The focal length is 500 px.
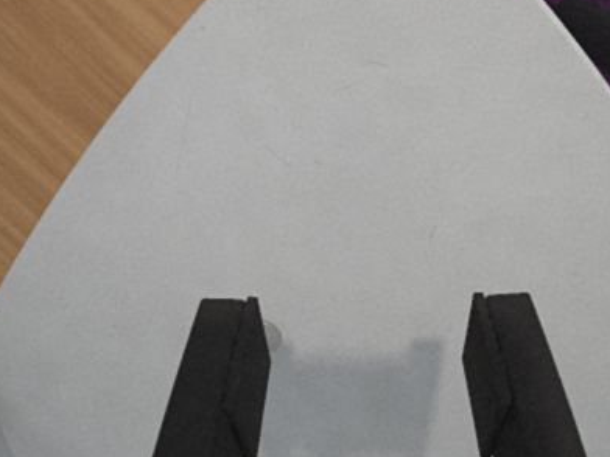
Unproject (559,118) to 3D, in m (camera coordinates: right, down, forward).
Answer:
(0.073, -0.031, 0.128)

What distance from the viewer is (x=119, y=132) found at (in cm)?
14.7

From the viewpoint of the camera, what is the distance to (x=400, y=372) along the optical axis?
7.88 inches

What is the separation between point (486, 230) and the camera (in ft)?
0.505

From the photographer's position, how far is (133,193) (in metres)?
0.160

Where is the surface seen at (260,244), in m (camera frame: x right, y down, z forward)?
(-0.015, 0.005, 0.166)

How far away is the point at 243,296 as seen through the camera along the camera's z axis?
0.182 metres

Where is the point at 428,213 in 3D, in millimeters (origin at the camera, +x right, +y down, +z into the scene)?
(38, -4, 152)

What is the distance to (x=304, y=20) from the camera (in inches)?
4.77

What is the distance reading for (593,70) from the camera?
119mm

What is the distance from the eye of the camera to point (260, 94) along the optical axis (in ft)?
0.442

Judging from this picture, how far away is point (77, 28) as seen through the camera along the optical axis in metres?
0.127
